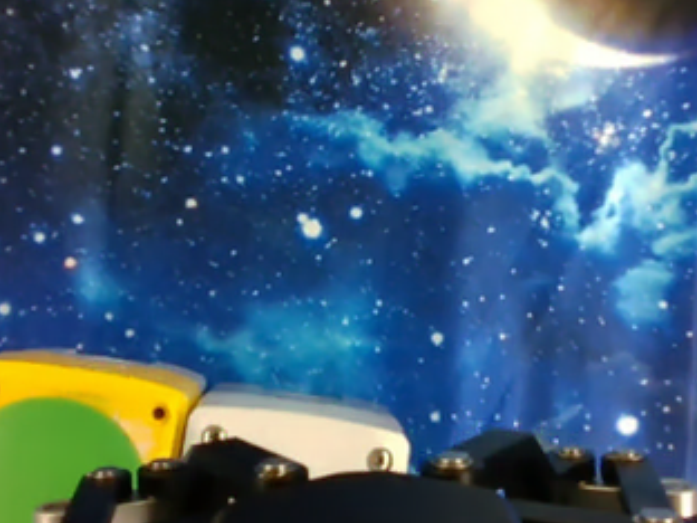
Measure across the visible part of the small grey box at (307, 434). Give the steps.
Physical size ≈ 7.0 cm
Endpoints: (190, 417), (409, 449)
Size in pixels = sqrt((409 - 190)^2 + (449 - 417)^2) = 221 px
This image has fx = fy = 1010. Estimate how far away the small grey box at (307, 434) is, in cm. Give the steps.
Distance from the camera = focal length * physical size / size in pixels = 1010 * 7.0 / 221 = 32.0 cm
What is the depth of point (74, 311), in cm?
38.5
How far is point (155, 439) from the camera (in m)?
0.32
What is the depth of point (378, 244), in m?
0.40
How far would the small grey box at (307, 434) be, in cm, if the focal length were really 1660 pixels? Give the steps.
Distance from the camera = focal length * physical size / size in pixels = 1660 * 7.0 / 221 = 52.6 cm
